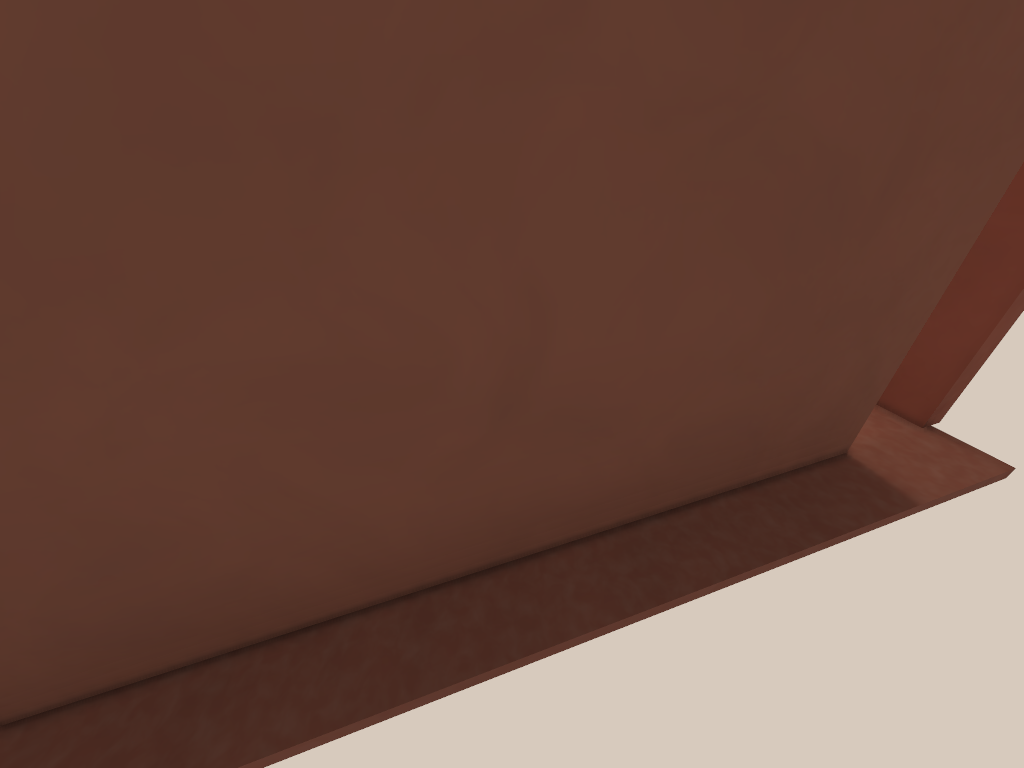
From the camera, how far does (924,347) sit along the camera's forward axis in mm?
1443

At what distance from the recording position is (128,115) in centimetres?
42.6

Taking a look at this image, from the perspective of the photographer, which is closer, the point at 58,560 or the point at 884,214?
the point at 58,560

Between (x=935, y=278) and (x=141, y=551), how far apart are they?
201.0 cm

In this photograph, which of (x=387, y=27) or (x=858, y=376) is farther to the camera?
(x=858, y=376)

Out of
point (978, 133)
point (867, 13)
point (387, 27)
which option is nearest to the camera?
point (387, 27)

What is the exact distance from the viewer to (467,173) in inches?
21.93

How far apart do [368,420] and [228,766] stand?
0.800 m

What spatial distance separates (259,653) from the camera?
0.955 meters

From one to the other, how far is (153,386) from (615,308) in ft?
2.654

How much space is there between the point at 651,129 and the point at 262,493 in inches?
38.19

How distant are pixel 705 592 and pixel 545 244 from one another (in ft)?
3.425

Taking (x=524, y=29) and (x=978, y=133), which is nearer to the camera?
(x=524, y=29)

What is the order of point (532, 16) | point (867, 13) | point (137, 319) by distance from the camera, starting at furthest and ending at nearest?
point (867, 13) → point (137, 319) → point (532, 16)

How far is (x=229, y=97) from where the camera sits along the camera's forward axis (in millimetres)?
442

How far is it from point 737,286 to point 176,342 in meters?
1.053

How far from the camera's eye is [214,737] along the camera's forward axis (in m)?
0.822

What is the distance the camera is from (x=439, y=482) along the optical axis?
870 millimetres

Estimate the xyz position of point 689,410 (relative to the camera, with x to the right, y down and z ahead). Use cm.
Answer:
(47.9, 7.2, 100.4)

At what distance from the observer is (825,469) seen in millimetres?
1353

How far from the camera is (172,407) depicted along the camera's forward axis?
60.6 cm

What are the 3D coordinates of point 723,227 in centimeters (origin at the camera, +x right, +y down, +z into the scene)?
(41.9, -31.0, 73.7)

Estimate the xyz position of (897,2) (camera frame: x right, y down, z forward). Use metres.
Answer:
(0.634, -0.628, 0.612)
